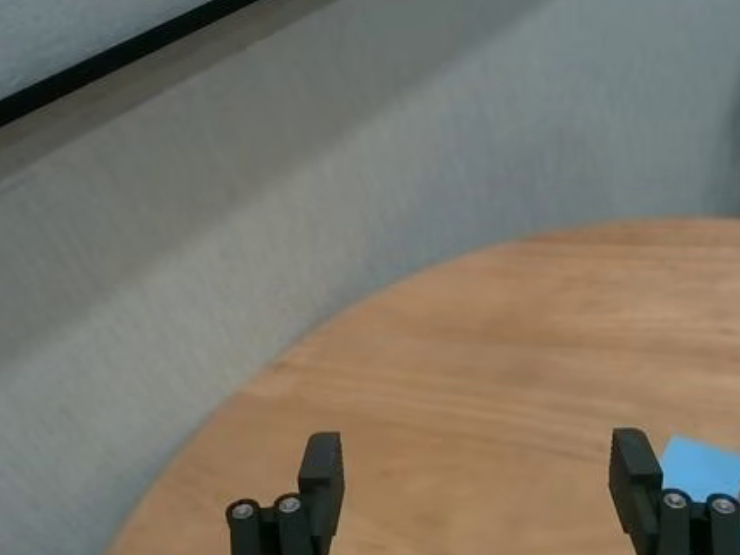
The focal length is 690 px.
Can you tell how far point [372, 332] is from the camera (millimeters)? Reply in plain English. Point [372, 332] appears at a camera distance of 519 millimeters.
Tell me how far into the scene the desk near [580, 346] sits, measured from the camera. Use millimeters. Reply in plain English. The distance from the camera to the desk near [580, 346] is 435 millimeters.
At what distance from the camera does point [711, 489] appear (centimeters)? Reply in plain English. The camera sees point [711, 489] at a depth of 23.2 centimeters.
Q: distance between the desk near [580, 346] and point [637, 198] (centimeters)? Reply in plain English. The distance of the desk near [580, 346] from point [637, 198] is about 54.5 centimeters.
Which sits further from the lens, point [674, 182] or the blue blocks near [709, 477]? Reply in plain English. When the blue blocks near [709, 477] and point [674, 182] are compared by camera distance, the farther is point [674, 182].
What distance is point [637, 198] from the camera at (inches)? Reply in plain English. The distance from the camera to point [637, 198] is 35.6 inches.
